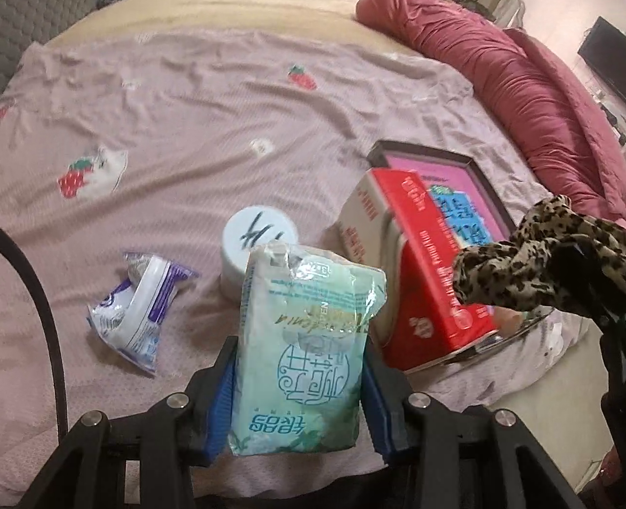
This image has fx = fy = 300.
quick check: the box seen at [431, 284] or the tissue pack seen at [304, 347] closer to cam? tissue pack
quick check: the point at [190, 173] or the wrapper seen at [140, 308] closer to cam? wrapper seen at [140, 308]
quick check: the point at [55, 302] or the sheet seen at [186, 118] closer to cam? point at [55, 302]
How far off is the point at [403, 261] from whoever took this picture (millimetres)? 237
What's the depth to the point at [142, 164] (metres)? 0.300
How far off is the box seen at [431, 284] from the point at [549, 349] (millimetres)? 347
